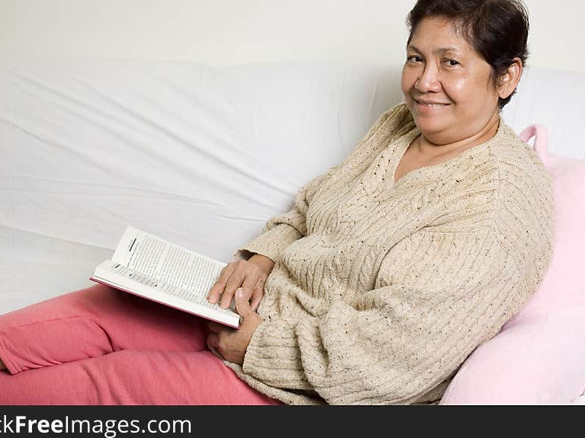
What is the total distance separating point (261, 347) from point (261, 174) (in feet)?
2.62

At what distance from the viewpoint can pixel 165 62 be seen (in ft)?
7.11

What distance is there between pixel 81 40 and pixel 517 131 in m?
1.35

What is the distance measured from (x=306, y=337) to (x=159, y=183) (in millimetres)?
917

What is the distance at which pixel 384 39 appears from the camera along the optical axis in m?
2.25

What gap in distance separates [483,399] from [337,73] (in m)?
1.19

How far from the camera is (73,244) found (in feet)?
6.86

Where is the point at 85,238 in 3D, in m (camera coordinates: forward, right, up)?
(2.09, -0.57, -0.05)

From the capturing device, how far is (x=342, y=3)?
2.25m

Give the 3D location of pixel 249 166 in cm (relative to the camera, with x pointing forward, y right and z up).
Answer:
(205, -12, 14)

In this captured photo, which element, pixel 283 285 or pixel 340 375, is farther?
pixel 283 285

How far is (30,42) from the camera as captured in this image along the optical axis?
238 centimetres

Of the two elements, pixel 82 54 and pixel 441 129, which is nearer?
pixel 441 129

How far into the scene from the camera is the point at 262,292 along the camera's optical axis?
1523 mm

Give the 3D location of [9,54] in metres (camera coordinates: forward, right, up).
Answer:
(2.30, -0.86, 0.50)

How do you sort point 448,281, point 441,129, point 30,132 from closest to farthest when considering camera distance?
point 448,281 < point 441,129 < point 30,132

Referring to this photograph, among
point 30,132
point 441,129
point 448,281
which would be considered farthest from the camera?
point 30,132

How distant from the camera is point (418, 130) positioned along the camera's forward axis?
1599 mm

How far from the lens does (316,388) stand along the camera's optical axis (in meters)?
1.24

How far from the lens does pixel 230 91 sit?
211 centimetres

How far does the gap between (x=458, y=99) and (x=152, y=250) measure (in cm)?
65

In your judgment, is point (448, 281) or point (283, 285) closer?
point (448, 281)

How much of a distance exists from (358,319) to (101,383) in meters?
0.45
